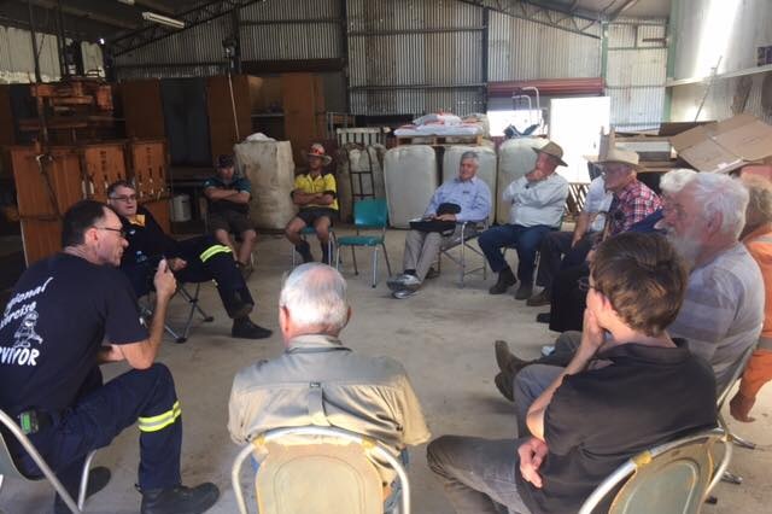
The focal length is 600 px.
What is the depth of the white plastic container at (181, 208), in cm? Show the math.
Edge pixels: (181, 194), (181, 222)
Real span ≈ 38.4 cm
Apparent span = 222 - 194 = 28 px
Distance from the camera = focal length × real span / apparent span = 600 × 38.4 / 28 = 822.9 cm
